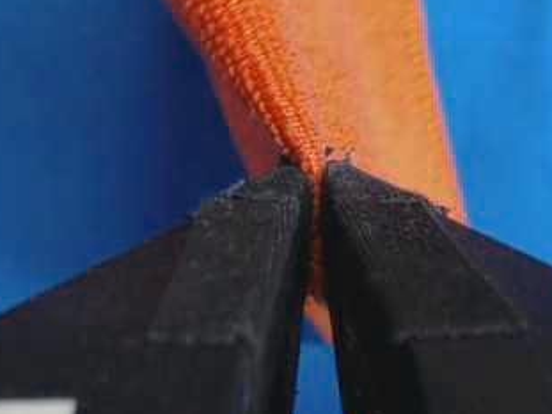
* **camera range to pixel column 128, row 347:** 9.3 centimeters
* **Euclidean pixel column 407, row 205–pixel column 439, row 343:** 4.2 centimeters
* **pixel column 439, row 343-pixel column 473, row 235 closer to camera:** pixel column 439, row 343
